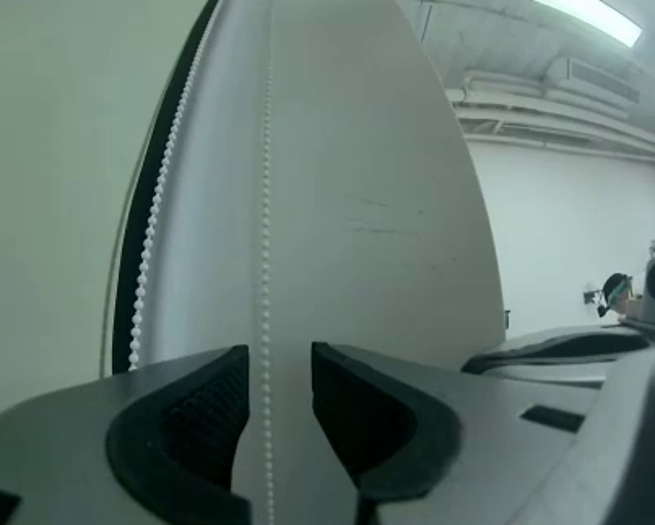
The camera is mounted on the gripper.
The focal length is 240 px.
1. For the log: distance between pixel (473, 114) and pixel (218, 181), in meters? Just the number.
2.07
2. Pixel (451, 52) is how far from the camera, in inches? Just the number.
52
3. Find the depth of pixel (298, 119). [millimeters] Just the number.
154
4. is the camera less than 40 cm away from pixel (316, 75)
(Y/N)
Y
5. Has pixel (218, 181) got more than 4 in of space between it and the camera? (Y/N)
Y
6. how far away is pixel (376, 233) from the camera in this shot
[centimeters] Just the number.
14
